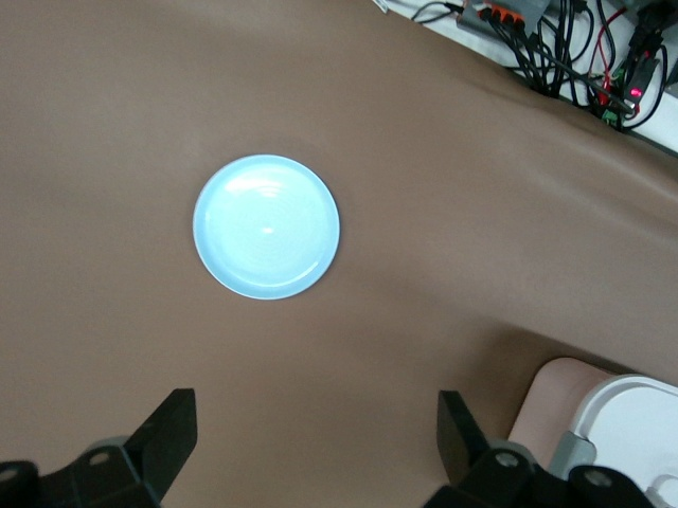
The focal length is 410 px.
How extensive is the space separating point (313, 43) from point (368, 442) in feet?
1.799

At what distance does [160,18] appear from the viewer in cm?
50.6

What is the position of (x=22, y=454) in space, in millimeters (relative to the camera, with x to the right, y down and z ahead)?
(-429, 263, 547)

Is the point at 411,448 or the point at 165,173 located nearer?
the point at 165,173

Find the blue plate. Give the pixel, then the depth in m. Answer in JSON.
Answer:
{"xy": [267, 227], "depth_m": 0.538}

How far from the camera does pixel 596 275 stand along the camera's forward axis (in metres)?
0.587

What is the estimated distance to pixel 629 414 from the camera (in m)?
0.440

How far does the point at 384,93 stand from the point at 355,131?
0.062m

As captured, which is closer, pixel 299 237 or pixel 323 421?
pixel 299 237

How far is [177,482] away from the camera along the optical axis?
56.8 cm

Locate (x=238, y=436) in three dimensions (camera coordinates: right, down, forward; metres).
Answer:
(-0.144, 0.248, 0.569)

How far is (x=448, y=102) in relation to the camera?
545 millimetres

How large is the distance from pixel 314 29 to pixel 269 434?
0.547 metres

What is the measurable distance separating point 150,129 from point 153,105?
0.030 metres

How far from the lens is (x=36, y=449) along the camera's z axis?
1.798ft

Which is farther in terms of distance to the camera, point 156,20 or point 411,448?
point 411,448

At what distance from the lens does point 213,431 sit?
56.5 centimetres

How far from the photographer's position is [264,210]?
53.5 cm
